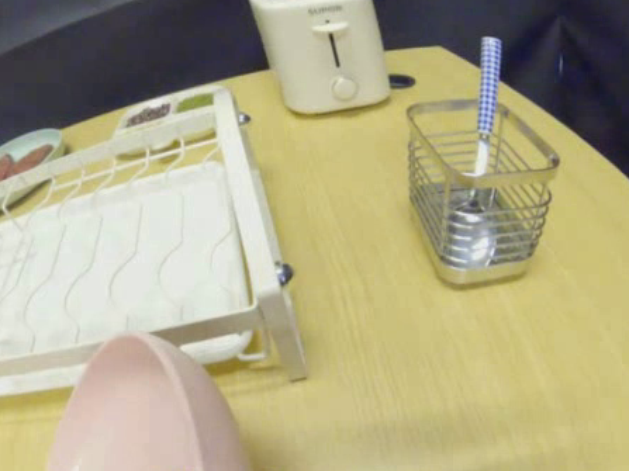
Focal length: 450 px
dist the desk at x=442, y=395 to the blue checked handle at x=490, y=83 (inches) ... 8
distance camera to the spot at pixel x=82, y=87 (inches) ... 26
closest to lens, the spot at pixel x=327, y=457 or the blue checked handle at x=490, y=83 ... spot at pixel x=327, y=457
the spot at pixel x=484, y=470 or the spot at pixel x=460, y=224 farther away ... spot at pixel x=460, y=224
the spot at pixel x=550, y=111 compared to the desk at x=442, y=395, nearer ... desk at x=442, y=395
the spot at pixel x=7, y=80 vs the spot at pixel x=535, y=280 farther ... spot at pixel x=7, y=80
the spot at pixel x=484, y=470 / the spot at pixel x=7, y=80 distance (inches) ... 34
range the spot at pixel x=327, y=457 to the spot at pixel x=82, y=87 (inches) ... 29
